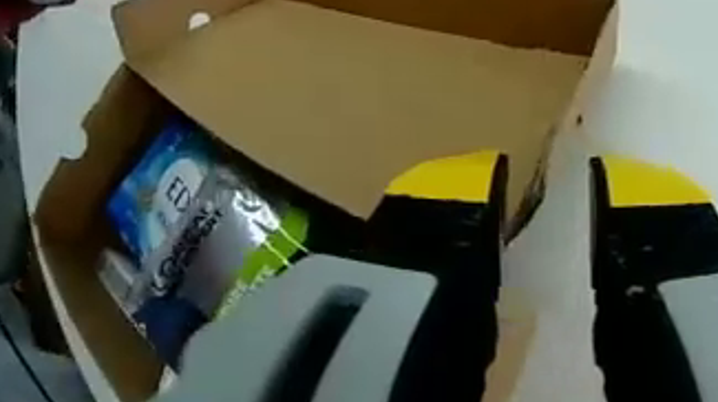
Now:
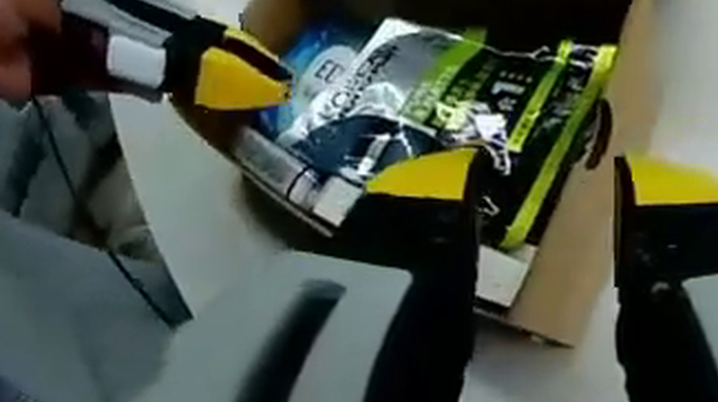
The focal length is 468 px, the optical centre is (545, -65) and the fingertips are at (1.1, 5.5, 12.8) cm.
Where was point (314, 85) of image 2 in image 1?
[166, 207]
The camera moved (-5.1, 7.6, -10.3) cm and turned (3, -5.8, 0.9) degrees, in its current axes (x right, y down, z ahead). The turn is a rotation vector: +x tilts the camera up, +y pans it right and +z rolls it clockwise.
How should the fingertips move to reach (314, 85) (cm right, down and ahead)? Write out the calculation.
Same point in image 1: (166, 207)
Lens distortion: too large to triangulate
Depth ≈ 30.7 cm
Right of the camera ≈ -17.3 cm
Down from the camera ≈ 11.2 cm
Offset = (right, down, depth) - fingertips = (-17.3, 11.2, 30.7) - (1.1, 5.5, 12.8) = (-18.4, 5.7, 17.9) cm
Between the fingers? no
